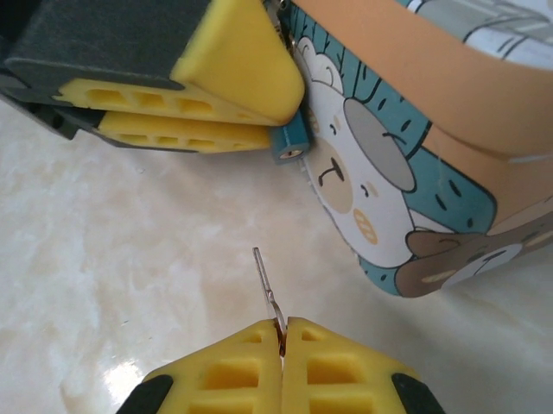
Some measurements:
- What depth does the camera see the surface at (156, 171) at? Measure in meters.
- approximately 0.209 m
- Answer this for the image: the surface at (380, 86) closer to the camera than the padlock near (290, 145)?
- yep
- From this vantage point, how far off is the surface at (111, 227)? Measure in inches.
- approximately 7.6 in
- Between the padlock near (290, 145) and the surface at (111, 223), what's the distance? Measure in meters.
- approximately 0.134 m
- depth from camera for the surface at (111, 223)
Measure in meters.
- approximately 0.195 m
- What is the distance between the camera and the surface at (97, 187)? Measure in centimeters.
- approximately 21.2 cm
